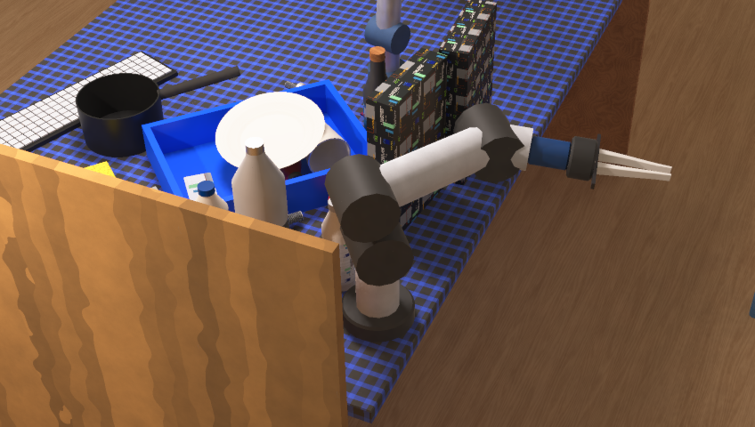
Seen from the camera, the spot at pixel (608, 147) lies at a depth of 11.5 feet.
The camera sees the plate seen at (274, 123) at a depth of 7.6 feet.
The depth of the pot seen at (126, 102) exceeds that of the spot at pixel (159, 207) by 3.0 feet.
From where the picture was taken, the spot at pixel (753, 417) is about 9.3 feet away.
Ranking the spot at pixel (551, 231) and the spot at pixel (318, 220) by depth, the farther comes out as the spot at pixel (551, 231).
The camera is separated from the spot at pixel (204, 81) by 7.8 feet.
